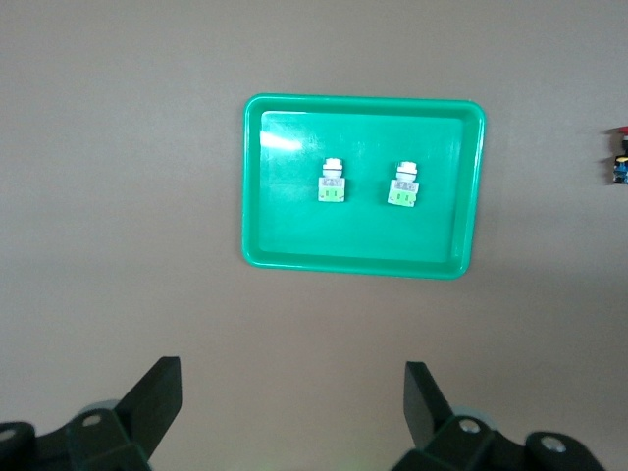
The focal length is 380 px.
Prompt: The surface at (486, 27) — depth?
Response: 51.8 centimeters.

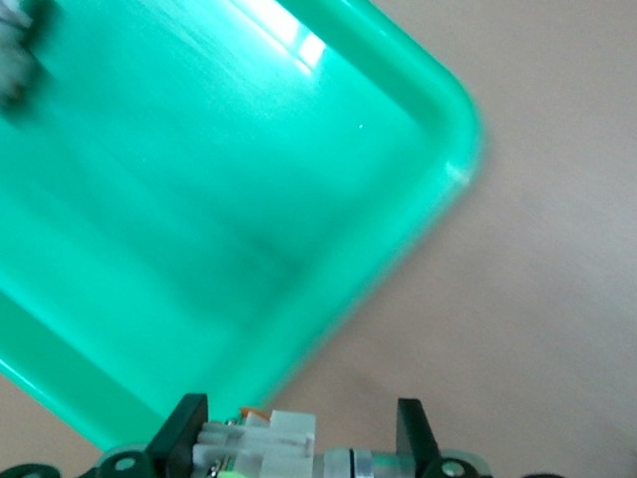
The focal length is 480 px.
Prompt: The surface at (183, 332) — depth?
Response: 25.8 centimeters.

